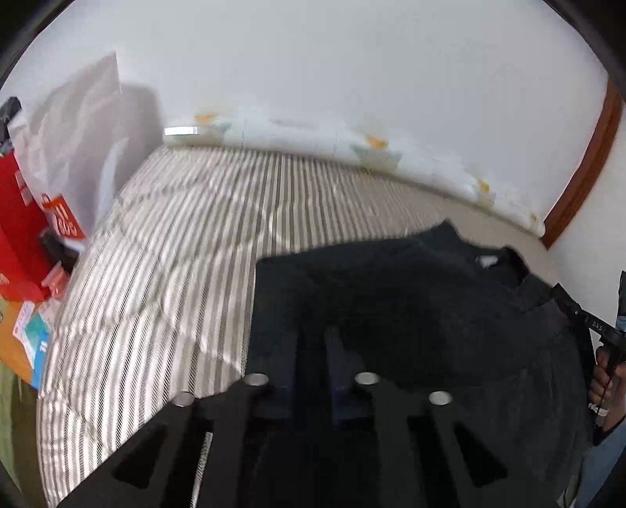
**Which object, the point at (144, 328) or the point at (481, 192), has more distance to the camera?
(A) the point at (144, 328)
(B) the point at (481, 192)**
B

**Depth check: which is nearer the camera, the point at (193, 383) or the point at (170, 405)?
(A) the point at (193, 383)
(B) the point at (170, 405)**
B

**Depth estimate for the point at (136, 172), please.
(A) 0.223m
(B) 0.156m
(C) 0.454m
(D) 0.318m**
A

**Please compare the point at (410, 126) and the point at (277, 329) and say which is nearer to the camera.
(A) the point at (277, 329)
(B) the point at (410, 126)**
A

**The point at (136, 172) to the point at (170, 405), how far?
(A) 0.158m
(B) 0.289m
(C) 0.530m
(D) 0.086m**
B

